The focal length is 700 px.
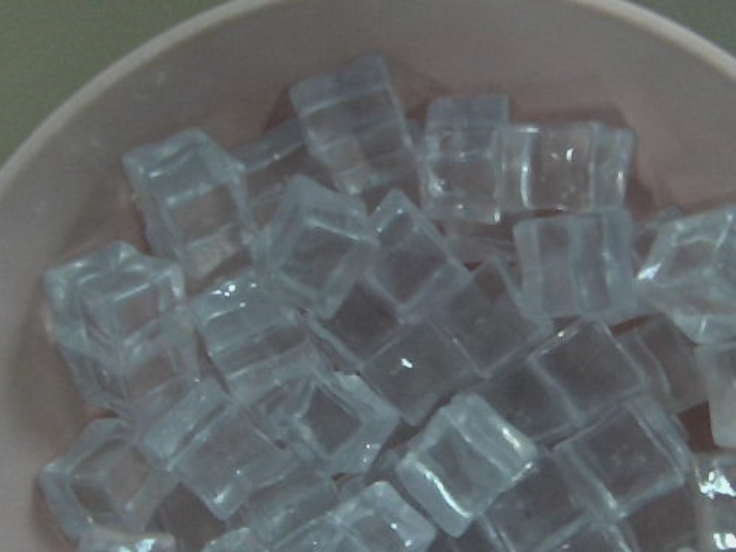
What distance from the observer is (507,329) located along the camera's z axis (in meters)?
0.17

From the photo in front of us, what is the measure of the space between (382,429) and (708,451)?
0.251 ft

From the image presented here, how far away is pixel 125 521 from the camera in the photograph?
0.16m

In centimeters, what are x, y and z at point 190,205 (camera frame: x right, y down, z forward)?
(-3.9, -1.5, 15.7)

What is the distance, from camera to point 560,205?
0.16 metres

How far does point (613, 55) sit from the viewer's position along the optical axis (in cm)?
14.0

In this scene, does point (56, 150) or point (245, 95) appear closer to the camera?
point (56, 150)

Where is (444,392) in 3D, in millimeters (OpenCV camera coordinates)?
(19, 29, 172)

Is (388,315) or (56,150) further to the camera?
(388,315)

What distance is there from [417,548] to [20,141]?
0.617ft

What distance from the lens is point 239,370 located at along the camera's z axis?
0.16 m

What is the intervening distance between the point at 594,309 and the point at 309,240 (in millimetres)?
67

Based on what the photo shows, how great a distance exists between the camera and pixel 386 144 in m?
0.16

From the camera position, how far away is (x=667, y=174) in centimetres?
15.6

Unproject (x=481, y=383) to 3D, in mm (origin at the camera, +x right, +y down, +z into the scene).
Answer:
(28, 27, 171)

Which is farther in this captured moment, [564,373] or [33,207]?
[564,373]

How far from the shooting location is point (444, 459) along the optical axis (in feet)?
0.53

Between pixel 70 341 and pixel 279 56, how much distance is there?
7.7 cm

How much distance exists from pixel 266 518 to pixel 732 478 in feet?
0.35

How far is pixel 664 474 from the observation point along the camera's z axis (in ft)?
0.52

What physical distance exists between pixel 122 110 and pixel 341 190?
0.05 meters
